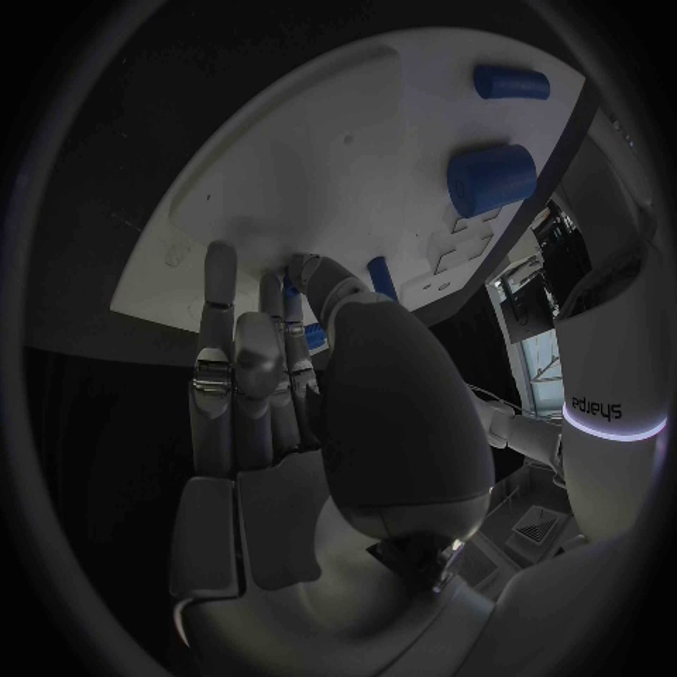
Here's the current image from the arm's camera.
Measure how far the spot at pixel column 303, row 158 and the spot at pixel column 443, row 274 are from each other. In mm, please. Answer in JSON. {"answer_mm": 233}
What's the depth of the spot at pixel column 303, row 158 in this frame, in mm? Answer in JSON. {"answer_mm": 63}
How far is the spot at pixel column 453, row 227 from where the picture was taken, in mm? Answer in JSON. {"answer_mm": 135}
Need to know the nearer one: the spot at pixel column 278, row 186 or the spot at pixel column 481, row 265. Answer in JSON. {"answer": "spot at pixel column 278, row 186"}
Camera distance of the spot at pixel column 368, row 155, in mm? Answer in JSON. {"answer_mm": 70}
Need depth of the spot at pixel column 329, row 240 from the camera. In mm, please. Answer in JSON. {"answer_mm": 112}
